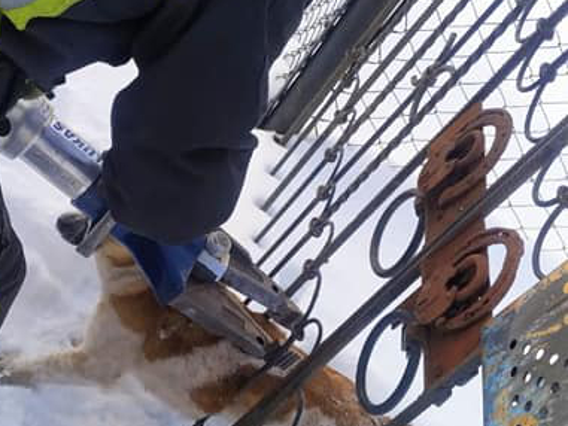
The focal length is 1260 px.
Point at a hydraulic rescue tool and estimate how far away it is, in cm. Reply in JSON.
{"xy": [160, 264], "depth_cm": 208.8}
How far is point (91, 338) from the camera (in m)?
2.558
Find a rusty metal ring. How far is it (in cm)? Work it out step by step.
Pixel: (406, 373)
Edge pixels: (373, 414), (401, 310)
Size in the image = sqrt((401 - 373)^2 + (414 - 310)^2) = 108 px
Physical size: about 14.1 cm
Depth = focal length * physical size / size in the image = 1260 * 14.1 / 108 = 164.5 cm
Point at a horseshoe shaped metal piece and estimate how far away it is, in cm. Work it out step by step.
Pixel: (473, 285)
Edge pixels: (422, 323), (519, 236)
Size in the image = sqrt((519 - 422)^2 + (323 - 236)^2) = 130 px
Physical size: about 16.4 cm
Depth = focal length * physical size / size in the image = 1260 * 16.4 / 130 = 159.0 cm
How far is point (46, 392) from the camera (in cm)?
239.5
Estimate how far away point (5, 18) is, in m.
1.565
